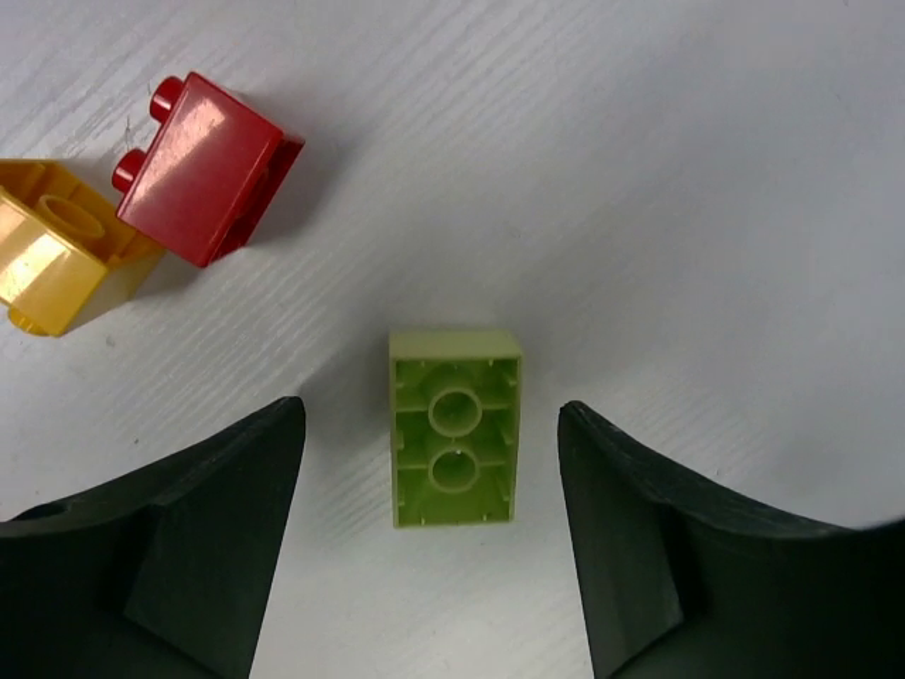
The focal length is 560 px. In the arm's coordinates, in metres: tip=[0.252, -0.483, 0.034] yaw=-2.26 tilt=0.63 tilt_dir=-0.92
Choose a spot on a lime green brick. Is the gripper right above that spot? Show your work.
Lime green brick: pixel (456, 427)
Where the gripper would land: (426, 411)
Error right in the picture ≈ 0.005 m
Error up in the picture ≈ 0.002 m
Picture right, in the arm's axes = (cos(yaw), sin(yaw)) = (cos(-2.26), sin(-2.26)) = (-0.636, -0.772)
Picture up, in the arm's axes = (-sin(yaw), cos(yaw)) = (0.772, -0.636)
Move = error right × picture right + error up × picture up = 0.005 × (-0.636, -0.772) + 0.002 × (0.772, -0.636) = (-0.002, -0.005) m
Target = tip + move = (0.252, -0.483) + (-0.002, -0.005) = (0.250, -0.488) m
Length of the move = √((-0.002)² + (-0.005)²) = 0.005 m
Lined up (within 0.02 m)? 0.005 < 0.02, so yes
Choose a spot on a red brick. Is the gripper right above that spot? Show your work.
Red brick: pixel (208, 167)
Where the gripper would land: (426, 411)
Error right in the picture ≈ -0.044 m
Error up in the picture ≈ 0.061 m
Picture right, in the arm's axes = (cos(yaw), sin(yaw)) = (cos(-2.26), sin(-2.26)) = (-0.636, -0.772)
Picture up, in the arm's axes = (-sin(yaw), cos(yaw)) = (0.772, -0.636)
Move = error right × picture right + error up × picture up = -0.044 × (-0.636, -0.772) + 0.061 × (0.772, -0.636) = (0.075, -0.005) m
Target = tip + move = (0.252, -0.483) + (0.075, -0.005) = (0.327, -0.488) m
Length of the move = √(0.075² + (-0.005)²) = 0.075 m
Lined up (within 0.02 m)? 0.075 ≥ 0.02, so no
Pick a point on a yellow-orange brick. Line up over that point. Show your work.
Yellow-orange brick: pixel (57, 244)
Where the gripper would land: (426, 411)
Error right in the picture ≈ -0.073 m
Error up in the picture ≈ 0.048 m
Picture right, in the arm's axes = (cos(yaw), sin(yaw)) = (cos(-2.26), sin(-2.26)) = (-0.636, -0.772)
Picture up, in the arm's axes = (-sin(yaw), cos(yaw)) = (0.772, -0.636)
Move = error right × picture right + error up × picture up = -0.073 × (-0.636, -0.772) + 0.048 × (0.772, -0.636) = (0.083, 0.026) m
Target = tip + move = (0.252, -0.483) + (0.083, 0.026) = (0.335, -0.457) m
Length of the move = √(0.083² + 0.026²) = 0.087 m
Already lined up (within 0.02 m)? 0.087 ≥ 0.02, so no
